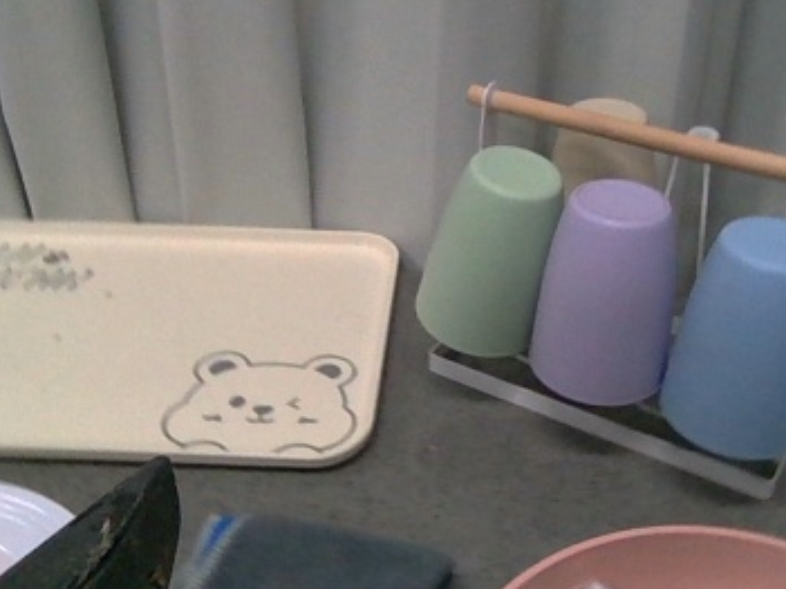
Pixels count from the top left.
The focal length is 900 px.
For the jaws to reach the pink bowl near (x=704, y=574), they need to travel 8.9 cm right, 20.2 cm down and 16.7 cm forward.
